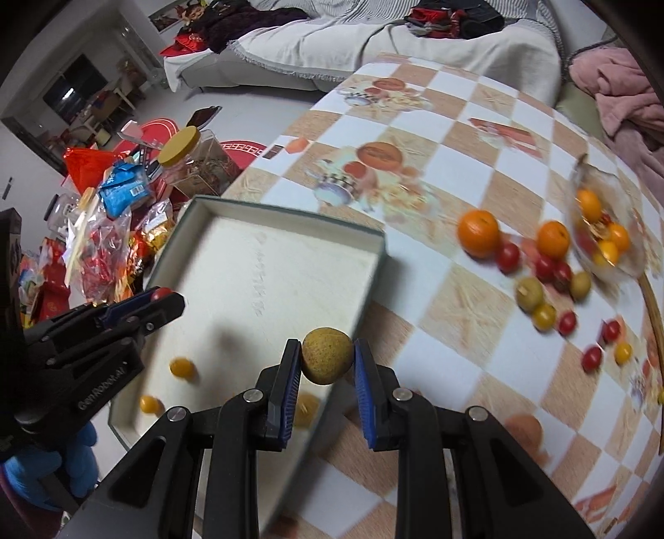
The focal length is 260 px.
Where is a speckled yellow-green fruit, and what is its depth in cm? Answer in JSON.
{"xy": [328, 352], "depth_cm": 10.5}
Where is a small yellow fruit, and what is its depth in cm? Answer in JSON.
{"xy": [181, 367], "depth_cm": 19.5}
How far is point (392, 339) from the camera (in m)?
0.185
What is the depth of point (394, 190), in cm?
22.6
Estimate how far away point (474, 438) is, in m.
0.051
